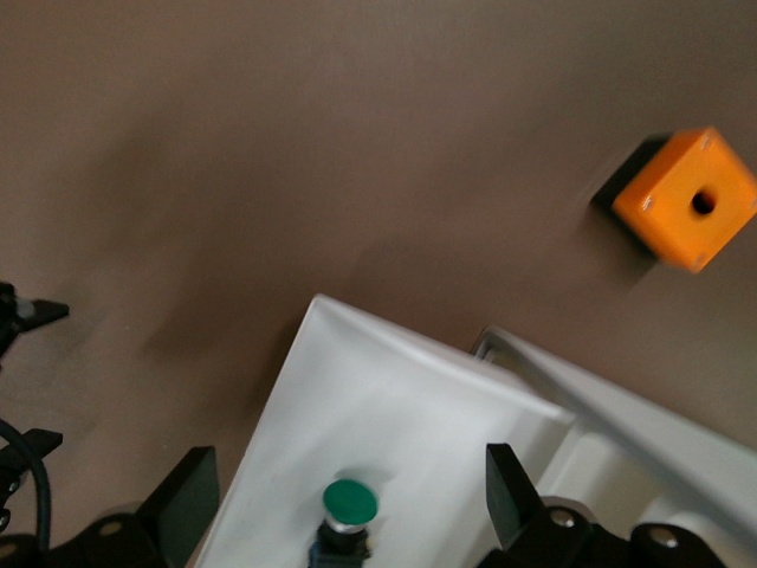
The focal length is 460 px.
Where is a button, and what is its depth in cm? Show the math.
Pixel: (349, 503)
Endpoints: (331, 483), (368, 521)
Apparent size = sqrt((368 - 331)**2 + (521 - 483)**2) = 53 px
True size ~ 3.5 cm
Distance from the camera = focal length * true size / apparent size = 460 * 3.5 / 53 = 30.4 cm
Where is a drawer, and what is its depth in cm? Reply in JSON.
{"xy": [390, 401], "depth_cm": 31.6}
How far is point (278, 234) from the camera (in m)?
0.358
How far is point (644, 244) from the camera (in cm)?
39.9
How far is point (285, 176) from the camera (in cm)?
35.0
